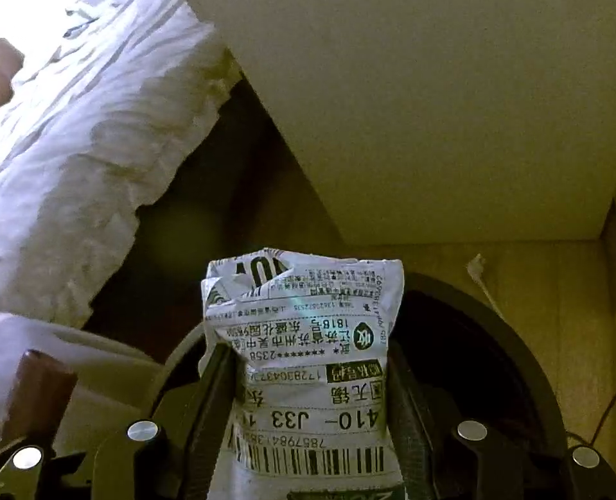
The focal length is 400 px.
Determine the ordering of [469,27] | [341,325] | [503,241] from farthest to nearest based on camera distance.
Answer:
1. [503,241]
2. [469,27]
3. [341,325]

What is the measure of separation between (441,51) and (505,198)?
1.042ft

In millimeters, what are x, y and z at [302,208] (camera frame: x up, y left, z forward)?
(104, 14, 999)

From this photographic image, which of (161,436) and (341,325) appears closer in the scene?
(161,436)

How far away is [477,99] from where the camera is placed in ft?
1.621

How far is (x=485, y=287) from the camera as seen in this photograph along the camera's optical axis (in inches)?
28.11

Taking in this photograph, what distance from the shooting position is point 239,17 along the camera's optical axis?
1.511ft

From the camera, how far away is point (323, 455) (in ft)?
0.337

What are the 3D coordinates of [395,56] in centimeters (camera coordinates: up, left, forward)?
(25.5, -11.5, 47.1)

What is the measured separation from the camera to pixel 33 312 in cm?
49.7

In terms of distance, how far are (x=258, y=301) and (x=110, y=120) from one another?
723 mm

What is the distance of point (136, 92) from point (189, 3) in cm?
33.0

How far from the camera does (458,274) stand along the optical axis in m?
0.753

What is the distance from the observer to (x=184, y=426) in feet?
0.262

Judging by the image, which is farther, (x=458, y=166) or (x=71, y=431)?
(x=458, y=166)

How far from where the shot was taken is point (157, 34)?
3.013 feet

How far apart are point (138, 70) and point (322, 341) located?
0.896 meters

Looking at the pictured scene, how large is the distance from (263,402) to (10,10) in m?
3.029

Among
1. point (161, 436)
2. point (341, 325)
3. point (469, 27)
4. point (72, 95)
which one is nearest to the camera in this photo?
point (161, 436)

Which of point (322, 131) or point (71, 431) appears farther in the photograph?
point (322, 131)

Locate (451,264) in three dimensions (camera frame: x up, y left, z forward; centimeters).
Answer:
(-2.8, -29.1, 77.3)

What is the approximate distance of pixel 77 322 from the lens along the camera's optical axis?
21.03 inches

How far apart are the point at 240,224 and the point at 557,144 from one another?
2.434 ft
